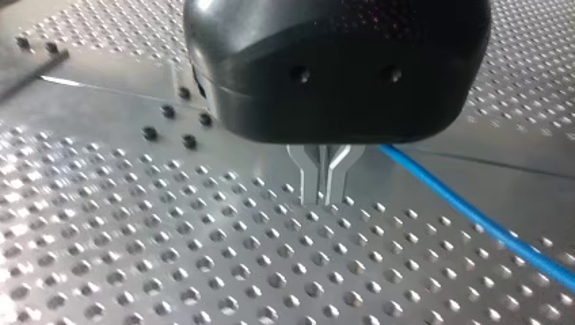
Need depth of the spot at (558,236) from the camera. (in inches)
Roughly 10.0 in.
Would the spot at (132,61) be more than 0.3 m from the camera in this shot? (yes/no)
Yes
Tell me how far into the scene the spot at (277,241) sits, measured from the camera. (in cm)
Around 23.7 cm.
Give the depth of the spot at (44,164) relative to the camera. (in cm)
Around 27.3 cm.
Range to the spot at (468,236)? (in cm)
24.9 cm from the camera.
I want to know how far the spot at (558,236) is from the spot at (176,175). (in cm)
I'd say 24.3 cm.
